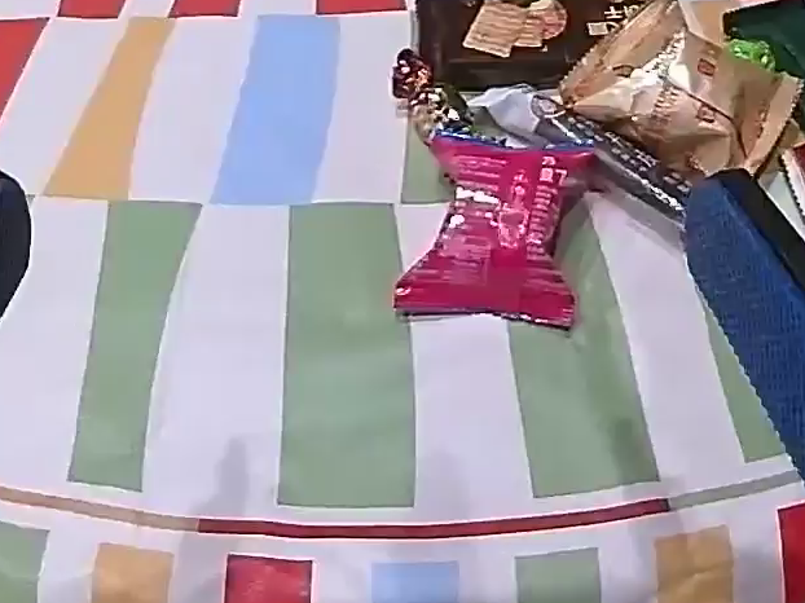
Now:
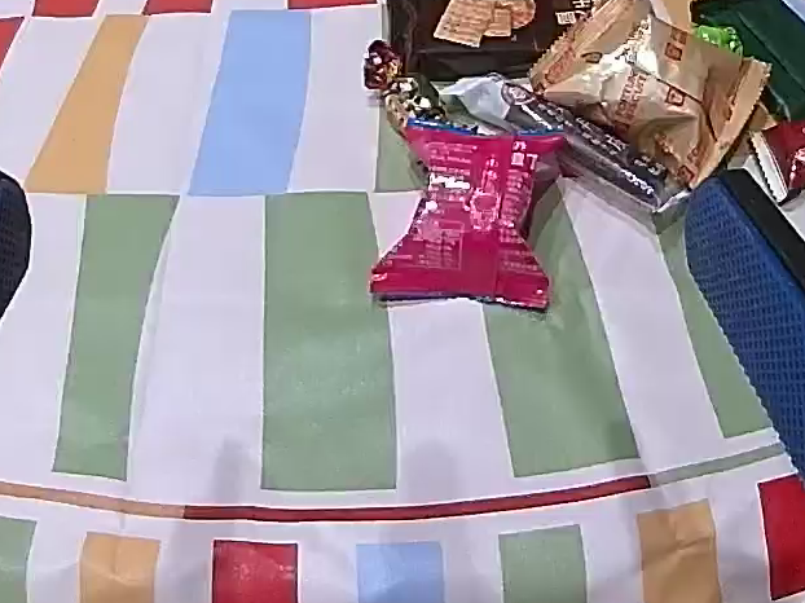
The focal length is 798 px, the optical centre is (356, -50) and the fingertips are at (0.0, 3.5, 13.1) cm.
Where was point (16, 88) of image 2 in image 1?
[38, 90]
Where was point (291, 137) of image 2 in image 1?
[317, 147]
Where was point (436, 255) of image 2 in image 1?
[461, 271]
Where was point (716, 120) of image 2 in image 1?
[747, 137]
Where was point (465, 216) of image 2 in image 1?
[492, 232]
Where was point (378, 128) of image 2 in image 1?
[405, 139]
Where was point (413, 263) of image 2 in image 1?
[437, 278]
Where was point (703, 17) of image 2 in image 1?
[735, 30]
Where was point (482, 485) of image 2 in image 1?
[500, 505]
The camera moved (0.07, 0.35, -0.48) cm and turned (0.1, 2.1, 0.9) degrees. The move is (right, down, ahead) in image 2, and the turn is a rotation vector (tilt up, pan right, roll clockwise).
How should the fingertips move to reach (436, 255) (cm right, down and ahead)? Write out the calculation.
In image 1: (461, 271)
Lens distortion: too large to triangulate
Estimated depth ≈ 23.6 cm
Right of the camera ≈ 2.5 cm
Down from the camera ≈ 9.6 cm
Offset = (right, down, depth) - fingertips = (2.5, 9.6, 23.6) - (0.0, 3.5, 13.1) = (2.5, 6.1, 10.5) cm
Between the fingers? no
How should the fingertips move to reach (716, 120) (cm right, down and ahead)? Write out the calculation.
In image 1: (747, 137)
Lens distortion: too large to triangulate
Estimated depth ≈ 27.0 cm
Right of the camera ≈ 13.4 cm
Down from the camera ≈ 6.4 cm
Offset = (right, down, depth) - fingertips = (13.4, 6.4, 27.0) - (0.0, 3.5, 13.1) = (13.4, 2.9, 13.9) cm
Between the fingers? no
